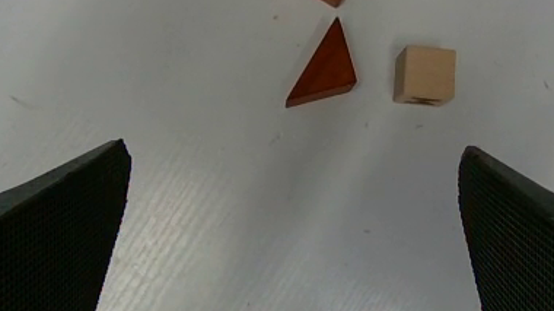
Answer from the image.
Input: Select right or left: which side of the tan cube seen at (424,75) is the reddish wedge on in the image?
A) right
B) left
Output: B
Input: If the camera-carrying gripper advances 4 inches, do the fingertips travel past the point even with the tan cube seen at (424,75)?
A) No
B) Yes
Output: A
